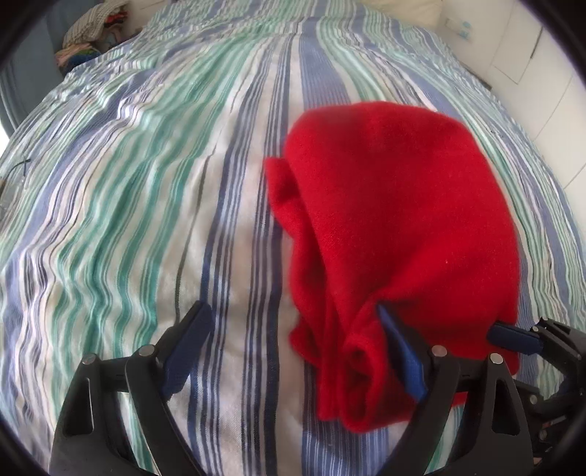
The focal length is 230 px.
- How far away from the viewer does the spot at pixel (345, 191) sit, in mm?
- The camera is 108 millimetres from the spot at pixel (345, 191).
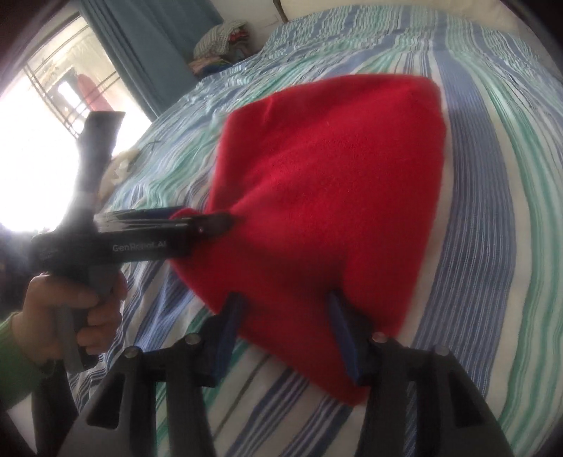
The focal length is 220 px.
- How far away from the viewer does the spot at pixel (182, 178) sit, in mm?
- The camera is 263 millimetres from the spot at pixel (182, 178).
